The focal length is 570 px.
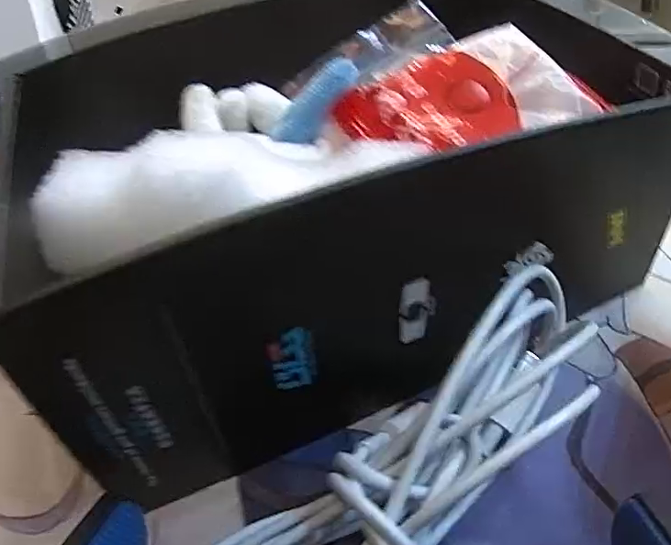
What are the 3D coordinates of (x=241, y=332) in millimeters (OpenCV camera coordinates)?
(-17, 11, 102)

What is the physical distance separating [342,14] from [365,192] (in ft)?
0.409

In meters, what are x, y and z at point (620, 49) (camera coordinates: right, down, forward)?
(0.084, -0.070, 0.146)

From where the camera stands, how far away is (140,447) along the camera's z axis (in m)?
0.108

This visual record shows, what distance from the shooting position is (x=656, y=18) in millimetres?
703

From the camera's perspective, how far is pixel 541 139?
0.343 feet

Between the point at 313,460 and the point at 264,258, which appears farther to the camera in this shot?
the point at 313,460

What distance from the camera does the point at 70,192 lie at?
0.376 ft

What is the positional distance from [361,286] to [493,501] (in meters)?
0.063

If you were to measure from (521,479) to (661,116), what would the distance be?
0.096 meters

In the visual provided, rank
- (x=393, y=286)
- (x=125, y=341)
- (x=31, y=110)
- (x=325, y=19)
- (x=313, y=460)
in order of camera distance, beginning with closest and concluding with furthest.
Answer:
(x=125, y=341) → (x=393, y=286) → (x=313, y=460) → (x=31, y=110) → (x=325, y=19)

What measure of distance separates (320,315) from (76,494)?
0.279ft

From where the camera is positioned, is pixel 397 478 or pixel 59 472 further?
pixel 59 472

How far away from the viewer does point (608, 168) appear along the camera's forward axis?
0.120 metres

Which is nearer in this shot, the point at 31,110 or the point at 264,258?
the point at 264,258

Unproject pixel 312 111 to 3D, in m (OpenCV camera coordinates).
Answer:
(-0.007, -0.046, 0.155)

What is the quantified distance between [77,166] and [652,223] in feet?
0.507

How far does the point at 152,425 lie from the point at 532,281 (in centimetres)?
9.0

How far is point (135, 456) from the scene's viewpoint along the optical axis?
0.359 ft

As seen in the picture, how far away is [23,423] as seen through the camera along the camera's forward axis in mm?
147

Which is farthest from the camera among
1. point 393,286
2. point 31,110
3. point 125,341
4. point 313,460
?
point 31,110

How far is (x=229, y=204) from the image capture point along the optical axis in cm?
11.4

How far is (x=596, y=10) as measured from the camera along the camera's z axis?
1.346 ft
